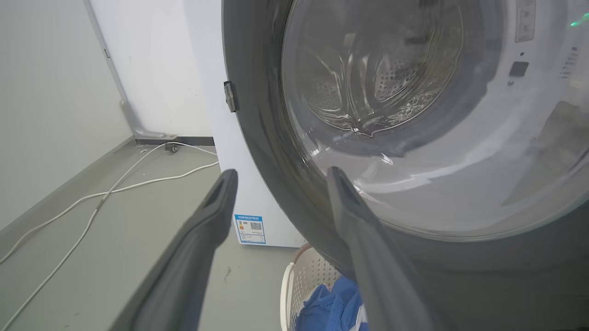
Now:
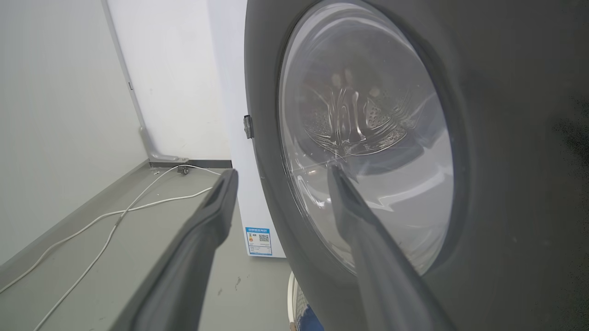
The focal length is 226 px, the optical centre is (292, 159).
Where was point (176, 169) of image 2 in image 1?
[163, 147]
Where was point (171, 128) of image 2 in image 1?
[155, 101]
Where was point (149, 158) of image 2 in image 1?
[134, 135]
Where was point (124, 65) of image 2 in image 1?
[98, 29]
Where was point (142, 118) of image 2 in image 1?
[123, 91]
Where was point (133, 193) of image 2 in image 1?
[117, 173]
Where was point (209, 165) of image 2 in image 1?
[199, 142]
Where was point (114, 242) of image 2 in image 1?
[95, 227]
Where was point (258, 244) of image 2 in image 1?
[250, 232]
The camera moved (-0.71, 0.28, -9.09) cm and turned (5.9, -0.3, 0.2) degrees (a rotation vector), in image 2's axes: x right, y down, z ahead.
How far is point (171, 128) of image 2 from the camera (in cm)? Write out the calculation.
Match in image 1: (155, 101)
Lens distortion: small
With the camera's turn undone = (155, 101) rotated by (-5.9, 0.3, -0.2) degrees = (159, 126)
Shift in x = 159 - 171 = -12 px
Pixels from centre = 159 - 292 = -133 px
Depth = (focal length × move right - pixels from centre × move ahead) / shift = (226 × (-0.71) - (-133) × (-9.09)) / (-12) = (-160.46 - 1208.97) / (-12) = -1369.43 / (-12) = 114.1 cm
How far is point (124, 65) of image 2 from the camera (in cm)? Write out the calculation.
Match in image 1: (98, 29)
Lens distortion: too large to triangulate
Depth ≈ 102.2 cm
